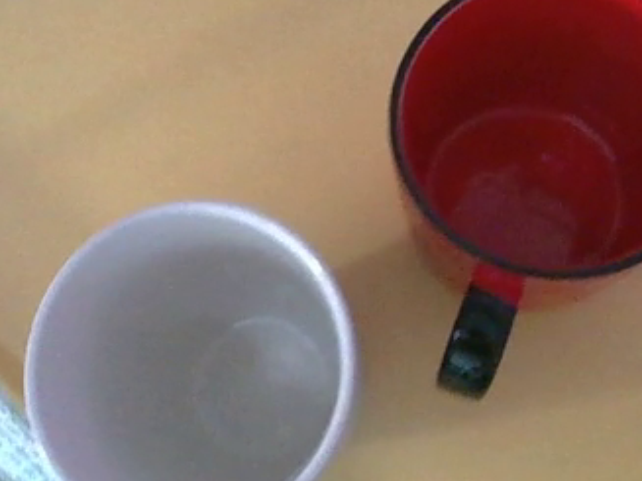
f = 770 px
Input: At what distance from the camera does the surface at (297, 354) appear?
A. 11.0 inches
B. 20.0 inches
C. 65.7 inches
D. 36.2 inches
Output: A. 11.0 inches
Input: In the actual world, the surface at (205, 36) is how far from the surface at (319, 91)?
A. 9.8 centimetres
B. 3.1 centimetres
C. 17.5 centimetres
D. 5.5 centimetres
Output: D. 5.5 centimetres
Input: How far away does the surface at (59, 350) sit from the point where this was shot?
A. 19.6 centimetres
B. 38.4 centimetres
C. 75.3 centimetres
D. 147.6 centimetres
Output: A. 19.6 centimetres
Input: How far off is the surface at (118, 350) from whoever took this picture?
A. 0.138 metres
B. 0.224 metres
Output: B. 0.224 metres
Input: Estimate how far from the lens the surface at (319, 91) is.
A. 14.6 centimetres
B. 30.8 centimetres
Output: B. 30.8 centimetres
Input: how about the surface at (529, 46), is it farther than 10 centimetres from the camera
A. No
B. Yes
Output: B. Yes
